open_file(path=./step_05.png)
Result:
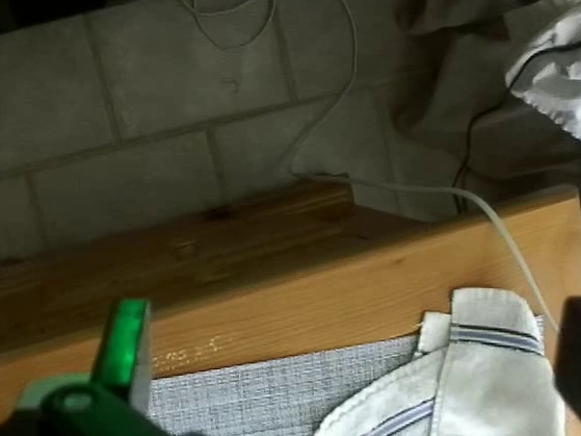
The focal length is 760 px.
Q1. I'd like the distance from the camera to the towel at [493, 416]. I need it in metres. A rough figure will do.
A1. 0.7 m

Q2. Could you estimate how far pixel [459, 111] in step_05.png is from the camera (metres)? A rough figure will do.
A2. 1.3 m

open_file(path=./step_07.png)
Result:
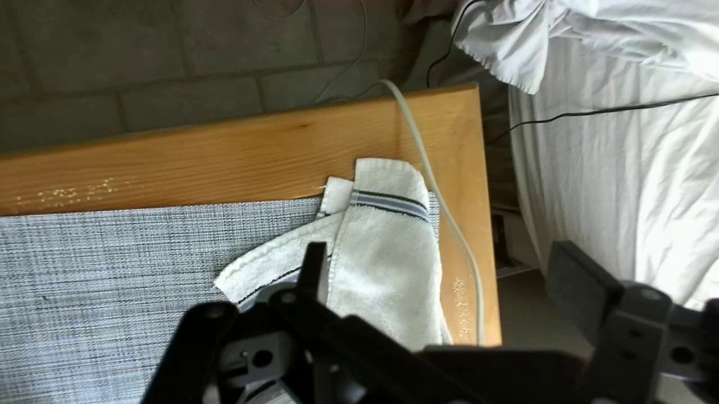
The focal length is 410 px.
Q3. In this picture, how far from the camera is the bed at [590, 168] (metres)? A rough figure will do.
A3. 0.6 m

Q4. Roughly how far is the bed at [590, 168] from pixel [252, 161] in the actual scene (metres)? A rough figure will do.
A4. 0.5 m

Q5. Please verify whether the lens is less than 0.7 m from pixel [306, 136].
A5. yep

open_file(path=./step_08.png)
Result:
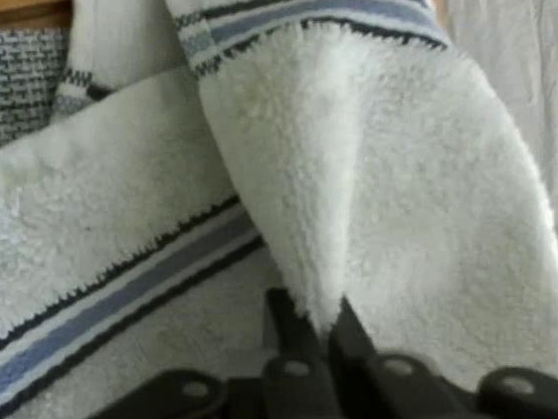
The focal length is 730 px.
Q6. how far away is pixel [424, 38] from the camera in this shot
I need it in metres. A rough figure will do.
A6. 0.2 m

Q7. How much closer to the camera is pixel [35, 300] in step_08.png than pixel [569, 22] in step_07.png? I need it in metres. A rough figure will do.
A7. 0.4 m

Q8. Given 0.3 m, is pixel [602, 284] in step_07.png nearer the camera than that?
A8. yep

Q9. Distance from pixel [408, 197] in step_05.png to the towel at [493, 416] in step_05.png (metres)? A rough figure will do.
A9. 0.7 m

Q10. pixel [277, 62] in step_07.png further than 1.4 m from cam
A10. nope

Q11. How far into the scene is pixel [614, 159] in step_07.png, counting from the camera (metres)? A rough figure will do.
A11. 0.6 m

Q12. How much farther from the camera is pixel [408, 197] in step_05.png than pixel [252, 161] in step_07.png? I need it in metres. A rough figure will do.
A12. 1.0 m

